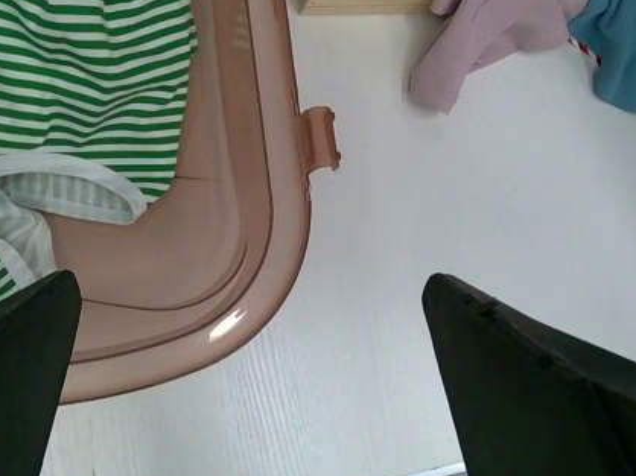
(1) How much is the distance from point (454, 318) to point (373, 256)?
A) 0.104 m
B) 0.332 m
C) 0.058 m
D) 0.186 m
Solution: B) 0.332 m
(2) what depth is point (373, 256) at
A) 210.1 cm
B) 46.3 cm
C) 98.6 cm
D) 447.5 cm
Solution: B) 46.3 cm
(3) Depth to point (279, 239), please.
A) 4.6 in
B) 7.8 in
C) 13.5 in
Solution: C) 13.5 in
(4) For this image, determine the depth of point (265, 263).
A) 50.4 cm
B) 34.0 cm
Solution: B) 34.0 cm
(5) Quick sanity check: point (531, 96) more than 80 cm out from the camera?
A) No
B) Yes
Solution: A) No
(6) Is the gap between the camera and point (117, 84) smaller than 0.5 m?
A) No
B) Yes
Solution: B) Yes
